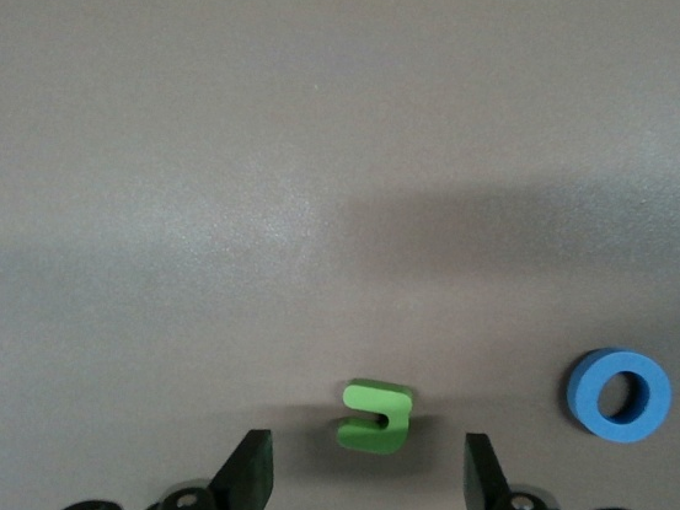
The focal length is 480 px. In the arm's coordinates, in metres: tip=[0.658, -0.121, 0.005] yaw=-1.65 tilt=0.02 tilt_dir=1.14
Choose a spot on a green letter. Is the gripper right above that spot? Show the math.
Green letter: pixel (397, 419)
Spot straight below the gripper: (369, 454)
Offset right in the picture ≈ 0.011 m
Offset up in the picture ≈ 0.017 m
Picture right, in the arm's axes = (cos(yaw), sin(yaw)) = (cos(-1.65), sin(-1.65)) = (-0.079, -0.997)
Picture up, in the arm's axes = (-sin(yaw), cos(yaw)) = (0.997, -0.079)
Move = offset right × picture right + offset up × picture up = 0.011 × (-0.079, -0.997) + 0.017 × (0.997, -0.079) = (0.016, -0.012) m
Target = tip + move = (0.658, -0.121) + (0.016, -0.012) = (0.674, -0.133) m
Length of the move = √(0.016² + (-0.012)²) = 0.02000 m
Lined up (within 0.02 m)? 0.02000 ≥ 0.02, so no
